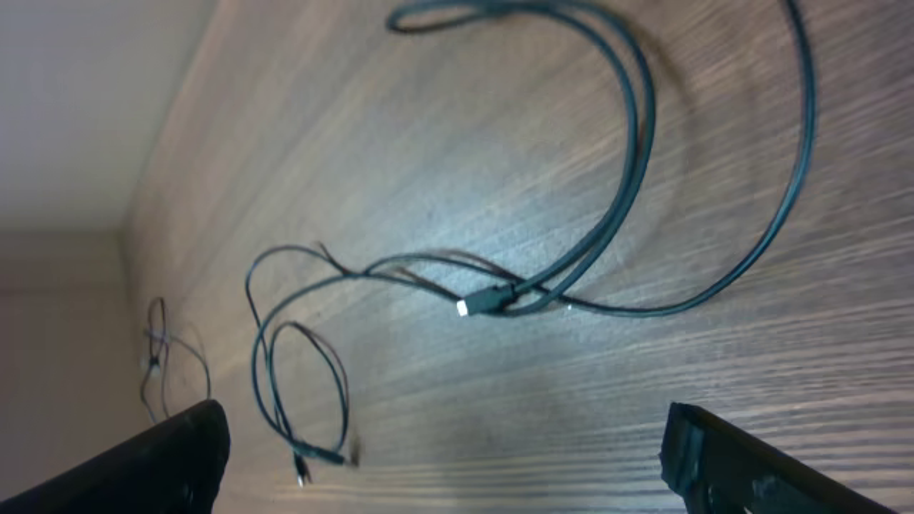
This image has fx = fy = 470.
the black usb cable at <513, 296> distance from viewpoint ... 25.2 cm
